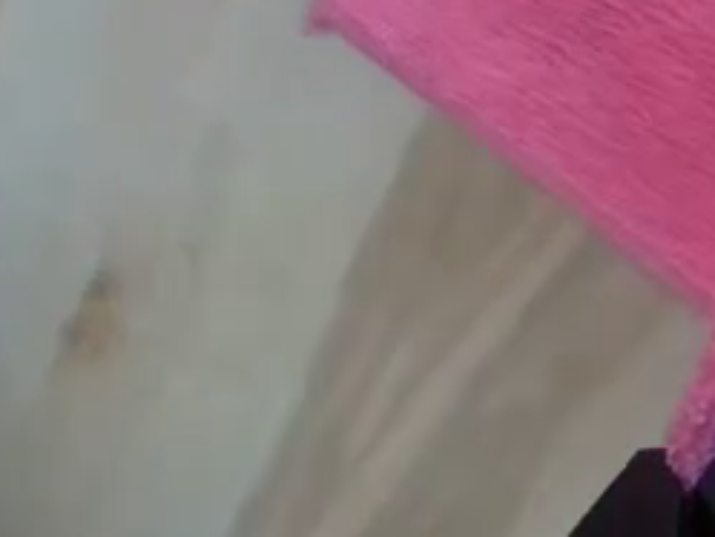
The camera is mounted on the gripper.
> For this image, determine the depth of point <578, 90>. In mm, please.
Maybe 181 millimeters.
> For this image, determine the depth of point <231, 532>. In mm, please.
Maybe 242 millimeters.
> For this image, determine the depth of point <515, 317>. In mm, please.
Maybe 198 millimeters.
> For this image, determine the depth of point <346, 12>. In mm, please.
Maybe 195 millimeters.
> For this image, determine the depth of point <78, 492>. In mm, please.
Maybe 256 millimeters.
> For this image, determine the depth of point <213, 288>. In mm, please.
Maybe 224 millimeters.
